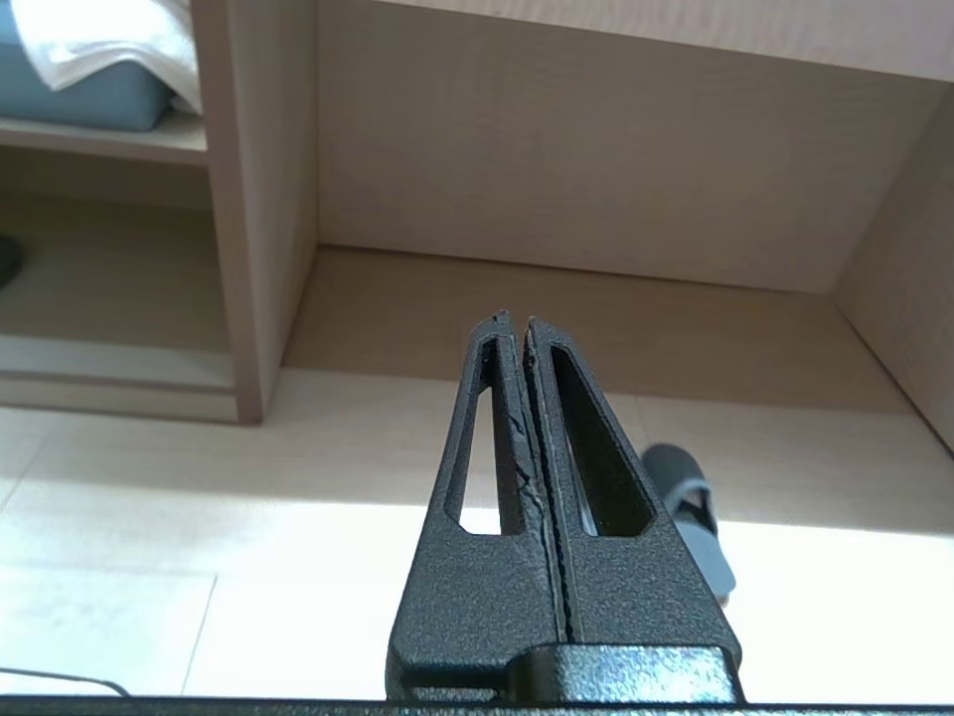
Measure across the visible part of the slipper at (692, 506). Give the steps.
Actual span ~ 22.9 cm
Endpoints: (658, 443), (734, 583)
Span in the image = sqrt((734 - 658)**2 + (583 - 443)**2) = 159 px
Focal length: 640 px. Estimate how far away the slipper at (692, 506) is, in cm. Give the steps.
Depth = focal length * actual span / span in the image = 640 * 22.9 / 159 = 92.2 cm
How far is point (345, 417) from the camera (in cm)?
100.4
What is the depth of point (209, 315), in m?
1.025
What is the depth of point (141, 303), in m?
1.030
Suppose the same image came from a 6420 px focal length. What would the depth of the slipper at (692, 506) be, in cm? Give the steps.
Depth = focal length * actual span / span in the image = 6420 * 22.9 / 159 = 924.6 cm
